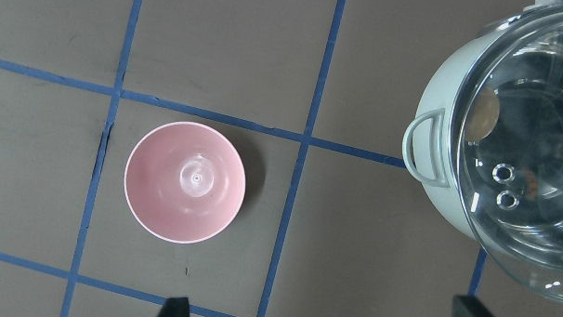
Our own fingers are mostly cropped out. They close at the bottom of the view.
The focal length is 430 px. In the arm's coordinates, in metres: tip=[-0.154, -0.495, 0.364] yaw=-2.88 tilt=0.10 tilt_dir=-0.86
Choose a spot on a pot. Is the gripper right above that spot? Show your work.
Pot: pixel (491, 140)
Spot straight below the gripper: (308, 193)
Offset right in the picture ≈ 0.200 m
Offset up in the picture ≈ 0.062 m
Picture right, in the arm's axes = (cos(yaw), sin(yaw)) = (cos(-2.88), sin(-2.88)) = (-0.966, -0.259)
Picture up, in the arm's axes = (-sin(yaw), cos(yaw)) = (0.259, -0.966)
Move = offset right * picture right + offset up * picture up = 0.200 * (-0.966, -0.259) + 0.062 * (0.259, -0.966) = (-0.177, -0.112) m
Target = tip + move = (-0.154, -0.495) + (-0.177, -0.112) = (-0.331, -0.607) m
Distance to move = sqrt((-0.177)^2 + (-0.112)^2) = 0.209 m
Lined up (within 0.02 m)? 0.209 >= 0.02, so no
